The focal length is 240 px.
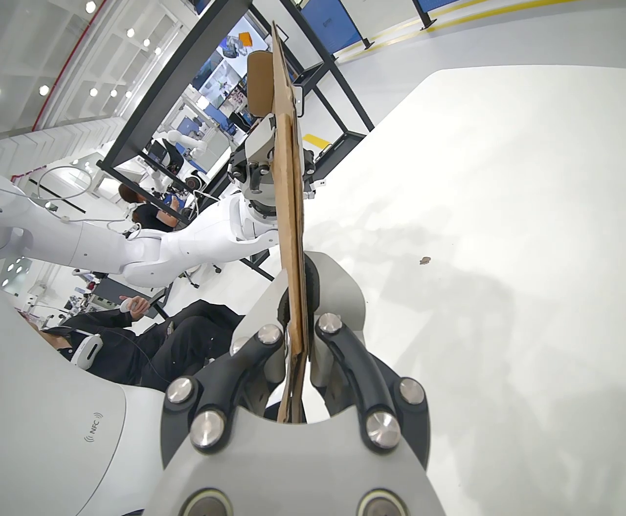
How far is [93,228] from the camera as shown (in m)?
0.42

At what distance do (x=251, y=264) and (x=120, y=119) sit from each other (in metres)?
5.41

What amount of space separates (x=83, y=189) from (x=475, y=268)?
221.21 inches

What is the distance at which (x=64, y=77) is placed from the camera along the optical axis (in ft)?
11.21

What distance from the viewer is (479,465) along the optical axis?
0.566 feet

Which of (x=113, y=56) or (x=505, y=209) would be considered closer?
(x=505, y=209)

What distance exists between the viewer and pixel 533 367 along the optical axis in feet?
0.60

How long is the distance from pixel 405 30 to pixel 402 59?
60.6 cm

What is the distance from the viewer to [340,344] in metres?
0.08

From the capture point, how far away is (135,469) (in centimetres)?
29.1

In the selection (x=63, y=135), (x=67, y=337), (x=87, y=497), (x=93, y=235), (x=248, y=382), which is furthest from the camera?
(x=63, y=135)

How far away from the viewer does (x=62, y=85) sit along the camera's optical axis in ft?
11.26

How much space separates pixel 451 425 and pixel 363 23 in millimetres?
4045

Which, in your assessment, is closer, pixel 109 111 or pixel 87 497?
pixel 87 497

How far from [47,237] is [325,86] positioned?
4.08 m

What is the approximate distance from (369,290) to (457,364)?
141 millimetres

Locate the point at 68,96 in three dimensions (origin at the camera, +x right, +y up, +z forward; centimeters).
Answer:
(-397.2, 265.8, 360.3)

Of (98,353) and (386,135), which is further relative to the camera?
(98,353)

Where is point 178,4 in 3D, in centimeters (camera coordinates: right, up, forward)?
(-210.9, 416.4, 355.2)

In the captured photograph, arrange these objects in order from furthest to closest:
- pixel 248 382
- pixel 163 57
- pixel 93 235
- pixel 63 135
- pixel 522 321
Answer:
pixel 163 57, pixel 63 135, pixel 93 235, pixel 522 321, pixel 248 382

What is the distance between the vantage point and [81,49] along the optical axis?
3.36m

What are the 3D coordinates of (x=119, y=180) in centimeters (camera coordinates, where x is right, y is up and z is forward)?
(-61.0, 24.5, 75.3)

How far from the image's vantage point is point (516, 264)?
0.23 meters
